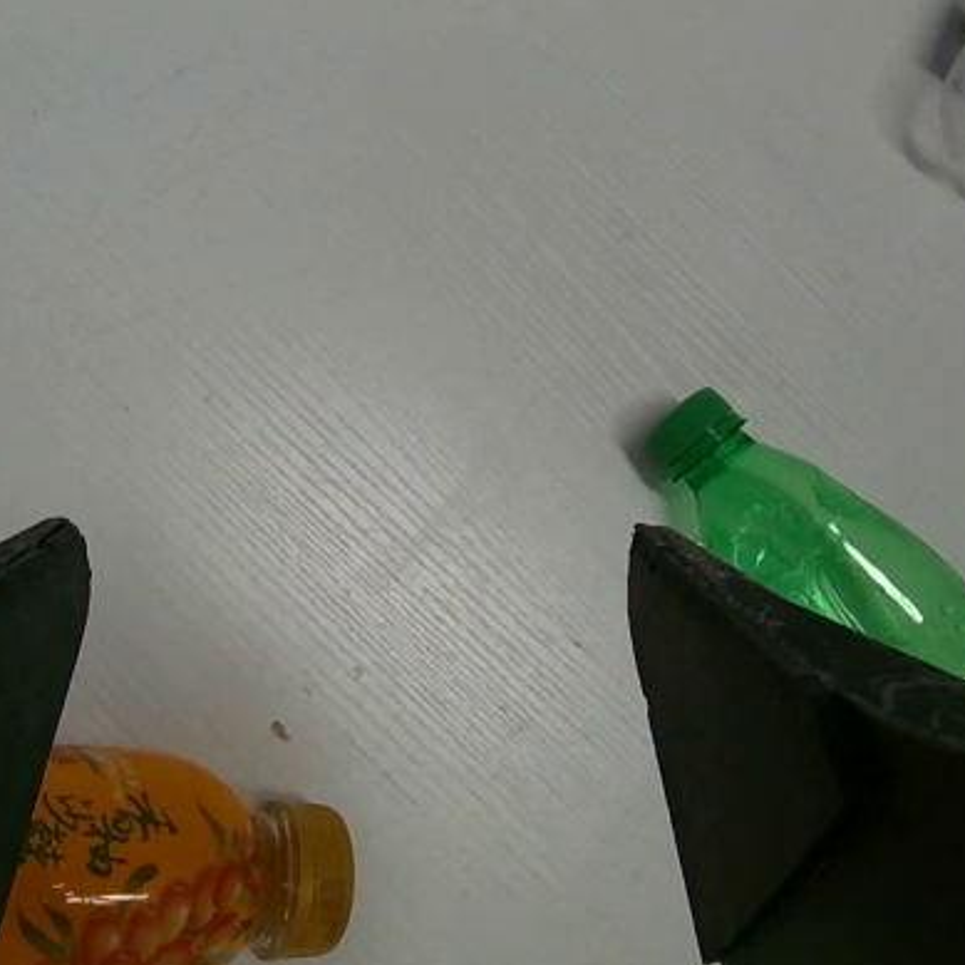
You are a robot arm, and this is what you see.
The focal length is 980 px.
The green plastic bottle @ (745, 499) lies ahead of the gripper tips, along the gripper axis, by 10 cm.
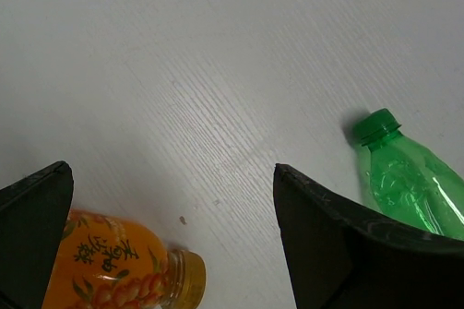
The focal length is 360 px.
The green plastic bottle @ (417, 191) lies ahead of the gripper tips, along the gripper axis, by 5 cm.
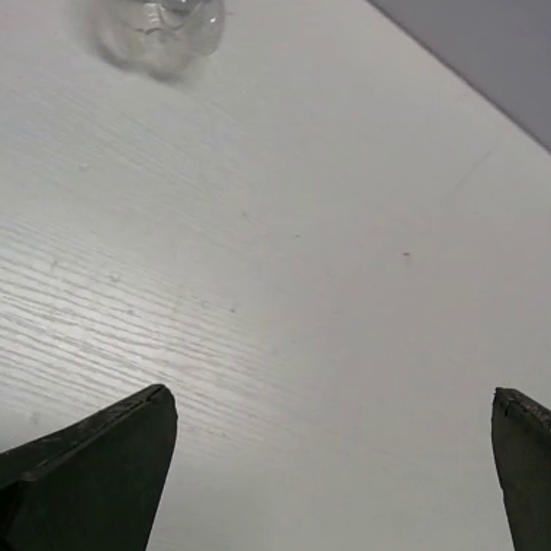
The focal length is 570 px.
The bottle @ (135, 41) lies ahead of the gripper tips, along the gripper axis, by 25 cm.
